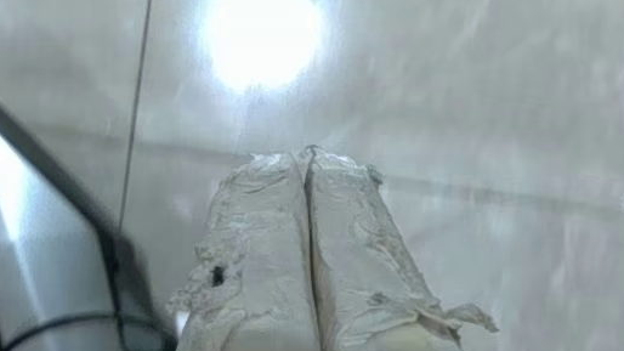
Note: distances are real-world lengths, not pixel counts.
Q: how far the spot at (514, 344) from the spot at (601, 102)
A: around 237 mm
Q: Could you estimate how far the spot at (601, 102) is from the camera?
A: around 756 mm
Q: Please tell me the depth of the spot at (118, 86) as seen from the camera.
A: around 658 mm
